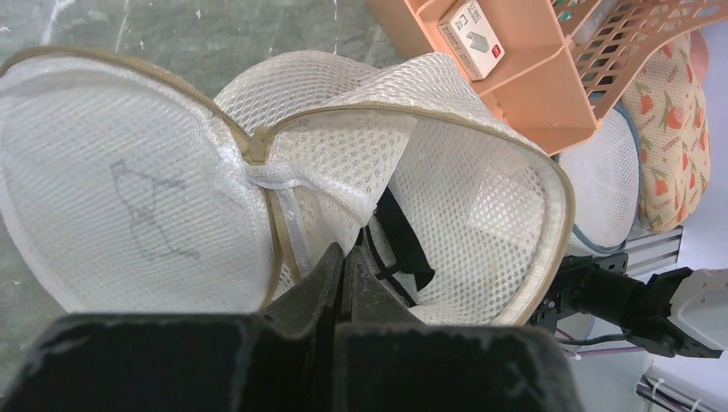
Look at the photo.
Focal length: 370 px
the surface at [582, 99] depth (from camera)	11 inches
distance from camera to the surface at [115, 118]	5 inches
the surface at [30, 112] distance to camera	6 inches
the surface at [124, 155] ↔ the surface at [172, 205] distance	1 inch
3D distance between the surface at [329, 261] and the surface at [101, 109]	4 inches
